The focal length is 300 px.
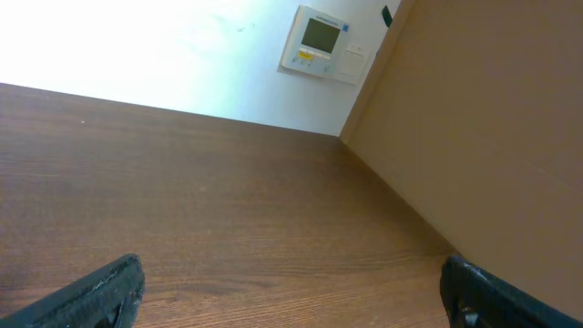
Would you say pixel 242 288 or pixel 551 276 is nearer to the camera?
pixel 242 288

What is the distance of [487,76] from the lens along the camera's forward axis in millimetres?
507

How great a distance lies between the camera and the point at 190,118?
591 millimetres

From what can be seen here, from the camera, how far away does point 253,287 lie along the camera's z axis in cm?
30.1

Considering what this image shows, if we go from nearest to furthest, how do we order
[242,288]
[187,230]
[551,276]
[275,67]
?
1. [242,288]
2. [187,230]
3. [551,276]
4. [275,67]

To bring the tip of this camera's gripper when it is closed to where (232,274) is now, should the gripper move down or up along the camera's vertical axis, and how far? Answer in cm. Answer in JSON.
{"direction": "down", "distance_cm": 8.1}

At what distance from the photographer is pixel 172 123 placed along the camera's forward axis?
0.547 m

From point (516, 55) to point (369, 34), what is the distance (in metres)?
0.301

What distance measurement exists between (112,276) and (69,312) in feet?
0.048

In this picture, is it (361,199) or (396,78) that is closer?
(361,199)

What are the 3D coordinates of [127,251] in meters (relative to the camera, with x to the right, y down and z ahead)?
(-0.157, 0.087, 0.285)

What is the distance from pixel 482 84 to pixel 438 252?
302mm

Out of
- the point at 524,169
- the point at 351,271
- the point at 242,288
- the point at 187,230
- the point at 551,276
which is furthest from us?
the point at 524,169

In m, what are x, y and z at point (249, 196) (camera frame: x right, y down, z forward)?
(-0.058, 0.049, 0.436)

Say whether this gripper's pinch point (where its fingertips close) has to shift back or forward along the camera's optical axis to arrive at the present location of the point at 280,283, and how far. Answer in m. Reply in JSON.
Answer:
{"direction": "forward", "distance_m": 0.223}

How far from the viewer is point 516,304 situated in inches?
2.52

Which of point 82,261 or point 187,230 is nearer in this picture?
point 82,261

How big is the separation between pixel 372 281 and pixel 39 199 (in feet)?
1.259

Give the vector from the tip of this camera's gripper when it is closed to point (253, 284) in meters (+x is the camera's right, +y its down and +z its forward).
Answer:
(-0.036, 0.091, 0.210)

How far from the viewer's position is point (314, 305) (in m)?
0.309

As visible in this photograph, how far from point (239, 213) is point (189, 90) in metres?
0.316

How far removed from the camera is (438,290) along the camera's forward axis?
15.83 inches

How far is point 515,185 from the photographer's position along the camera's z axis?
1.496 feet

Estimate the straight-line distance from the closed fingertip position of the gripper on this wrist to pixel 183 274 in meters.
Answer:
0.228

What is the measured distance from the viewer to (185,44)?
53.9 cm

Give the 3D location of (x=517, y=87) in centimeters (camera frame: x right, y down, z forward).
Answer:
(36.5, -11.9, 46.6)

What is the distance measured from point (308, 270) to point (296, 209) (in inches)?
4.59
